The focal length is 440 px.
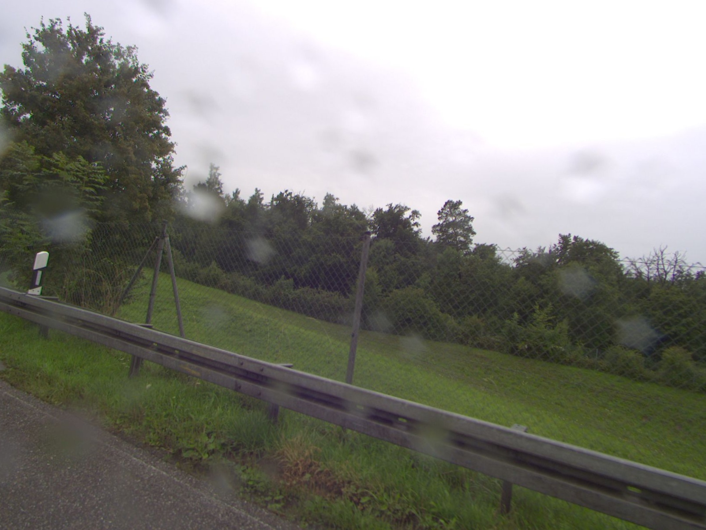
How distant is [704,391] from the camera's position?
32.8 metres

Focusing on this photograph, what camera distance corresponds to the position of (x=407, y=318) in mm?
43501

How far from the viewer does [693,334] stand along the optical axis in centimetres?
4804

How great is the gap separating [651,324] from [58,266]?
5774 centimetres

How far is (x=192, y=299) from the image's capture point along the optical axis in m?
49.6

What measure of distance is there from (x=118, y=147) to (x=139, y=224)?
3213 millimetres

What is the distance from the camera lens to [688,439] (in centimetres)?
2858

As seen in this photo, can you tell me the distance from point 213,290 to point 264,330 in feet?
68.7

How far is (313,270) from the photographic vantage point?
71.2 m

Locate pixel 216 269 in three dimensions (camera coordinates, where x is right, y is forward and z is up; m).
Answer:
(-19.37, 60.83, -0.57)

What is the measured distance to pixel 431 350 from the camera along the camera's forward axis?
40.4 metres

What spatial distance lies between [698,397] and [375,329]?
26458 millimetres

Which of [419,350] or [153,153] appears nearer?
[153,153]

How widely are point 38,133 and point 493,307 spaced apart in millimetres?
55860

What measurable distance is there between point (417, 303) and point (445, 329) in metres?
3.62

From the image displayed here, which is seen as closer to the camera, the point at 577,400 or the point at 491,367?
the point at 577,400

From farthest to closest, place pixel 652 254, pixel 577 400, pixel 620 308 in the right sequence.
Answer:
pixel 652 254 > pixel 620 308 > pixel 577 400

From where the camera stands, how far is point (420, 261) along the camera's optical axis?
2724 inches

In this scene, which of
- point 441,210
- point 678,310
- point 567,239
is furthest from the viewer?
point 567,239

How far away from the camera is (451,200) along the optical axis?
71.9 metres

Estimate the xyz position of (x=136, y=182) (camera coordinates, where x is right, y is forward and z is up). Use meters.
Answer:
(-7.39, 14.56, 2.71)

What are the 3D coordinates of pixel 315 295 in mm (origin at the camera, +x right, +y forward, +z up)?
(-4476, 50560, -3439)

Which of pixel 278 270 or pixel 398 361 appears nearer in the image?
pixel 398 361
